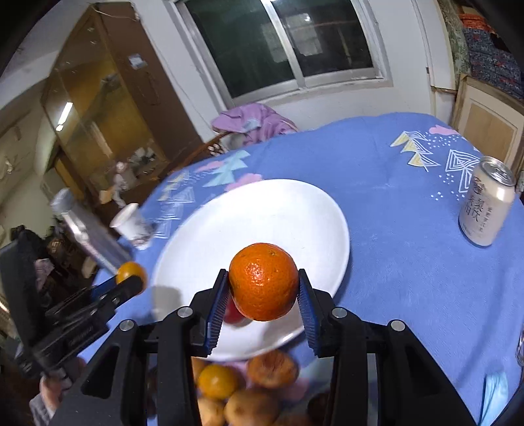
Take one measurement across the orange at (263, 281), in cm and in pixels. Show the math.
Physical size ~ 4.5 cm
Edges: (263, 242), (263, 321)
Size in the image = 321 - 242 = 79 px
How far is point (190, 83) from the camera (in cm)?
107.8
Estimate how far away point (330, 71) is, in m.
0.981
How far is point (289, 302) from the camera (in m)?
0.102
